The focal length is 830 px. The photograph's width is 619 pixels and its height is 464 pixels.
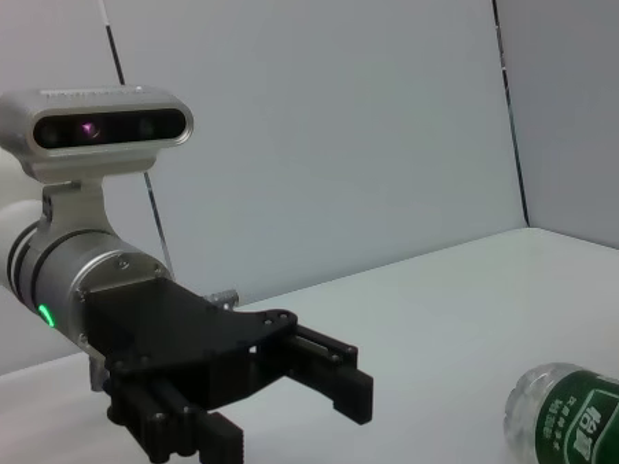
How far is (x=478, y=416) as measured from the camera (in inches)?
20.49

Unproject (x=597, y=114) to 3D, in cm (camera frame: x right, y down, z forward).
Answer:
(27.2, -11.1, 77.1)

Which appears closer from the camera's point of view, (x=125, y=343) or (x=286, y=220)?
(x=125, y=343)

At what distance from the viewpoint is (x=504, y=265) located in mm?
815

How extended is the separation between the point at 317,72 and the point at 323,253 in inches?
7.54

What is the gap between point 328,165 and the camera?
2.879 feet

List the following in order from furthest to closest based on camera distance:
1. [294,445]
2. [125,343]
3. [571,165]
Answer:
[571,165], [294,445], [125,343]

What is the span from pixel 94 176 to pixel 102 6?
1.335ft

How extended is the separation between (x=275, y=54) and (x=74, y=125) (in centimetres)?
45.4

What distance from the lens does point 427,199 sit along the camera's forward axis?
0.913 metres

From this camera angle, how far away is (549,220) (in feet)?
2.953

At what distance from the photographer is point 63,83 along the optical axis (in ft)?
2.616

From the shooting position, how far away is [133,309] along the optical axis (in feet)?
1.294

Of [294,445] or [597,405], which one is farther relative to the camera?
[294,445]

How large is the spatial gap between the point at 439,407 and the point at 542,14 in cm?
45.4

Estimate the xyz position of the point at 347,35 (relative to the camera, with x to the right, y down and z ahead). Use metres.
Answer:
(0.040, -0.204, 0.859)

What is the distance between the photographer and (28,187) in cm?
52.8

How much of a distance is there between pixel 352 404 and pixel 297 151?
533 millimetres

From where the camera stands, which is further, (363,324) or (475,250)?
(475,250)

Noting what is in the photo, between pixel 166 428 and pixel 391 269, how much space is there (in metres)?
0.574

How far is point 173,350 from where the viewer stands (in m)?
0.353

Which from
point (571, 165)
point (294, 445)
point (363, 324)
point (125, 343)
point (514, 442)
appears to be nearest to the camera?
point (125, 343)

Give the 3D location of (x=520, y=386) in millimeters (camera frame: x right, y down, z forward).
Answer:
(111, 81, 432)
